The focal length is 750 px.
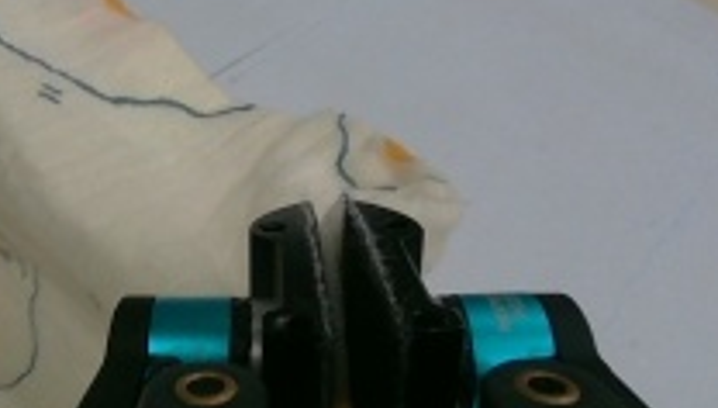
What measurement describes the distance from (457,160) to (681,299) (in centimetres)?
7.1

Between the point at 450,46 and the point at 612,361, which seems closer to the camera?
the point at 612,361

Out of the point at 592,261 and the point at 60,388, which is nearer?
the point at 60,388

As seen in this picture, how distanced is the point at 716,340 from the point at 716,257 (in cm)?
3.0

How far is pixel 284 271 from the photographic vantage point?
0.295 feet

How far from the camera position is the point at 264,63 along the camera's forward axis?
244 mm

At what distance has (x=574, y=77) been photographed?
271mm

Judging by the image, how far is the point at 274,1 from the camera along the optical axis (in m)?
0.266

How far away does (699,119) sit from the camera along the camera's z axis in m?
0.269

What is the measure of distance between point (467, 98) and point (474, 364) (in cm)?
18.2

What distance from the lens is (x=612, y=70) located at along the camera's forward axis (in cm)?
27.8

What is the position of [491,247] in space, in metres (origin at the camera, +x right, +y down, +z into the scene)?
(0.036, 0.012, 0.213)

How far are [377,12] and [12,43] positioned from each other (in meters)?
0.156

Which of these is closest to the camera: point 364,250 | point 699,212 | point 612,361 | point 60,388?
point 364,250

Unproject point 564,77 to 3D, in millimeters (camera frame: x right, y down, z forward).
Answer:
(68, -43, 270)

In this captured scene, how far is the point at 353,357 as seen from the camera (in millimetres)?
95

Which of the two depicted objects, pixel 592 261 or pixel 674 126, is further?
pixel 674 126

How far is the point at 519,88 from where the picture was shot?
262 millimetres

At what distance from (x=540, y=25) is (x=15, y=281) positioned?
20.5cm

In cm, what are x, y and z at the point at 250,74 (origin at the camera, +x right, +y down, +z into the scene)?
(-3.5, -4.1, 23.9)

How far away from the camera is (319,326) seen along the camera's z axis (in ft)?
0.266

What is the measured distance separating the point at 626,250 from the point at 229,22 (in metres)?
0.144

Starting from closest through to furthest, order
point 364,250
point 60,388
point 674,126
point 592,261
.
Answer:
point 364,250 → point 60,388 → point 592,261 → point 674,126
